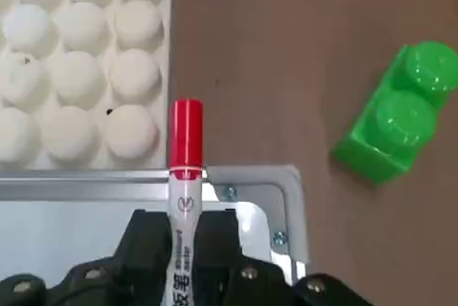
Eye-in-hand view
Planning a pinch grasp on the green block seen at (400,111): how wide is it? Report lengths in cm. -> Approximately 3.5 cm
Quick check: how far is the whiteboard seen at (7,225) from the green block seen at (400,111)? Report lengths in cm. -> Approximately 19.1 cm
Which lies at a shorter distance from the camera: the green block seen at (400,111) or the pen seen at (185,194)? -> The pen
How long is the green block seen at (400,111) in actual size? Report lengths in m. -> Approximately 0.078 m
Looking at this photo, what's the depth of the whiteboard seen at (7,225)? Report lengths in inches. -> Approximately 7.3 in
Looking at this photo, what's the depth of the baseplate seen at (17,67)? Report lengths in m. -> Approximately 0.201 m
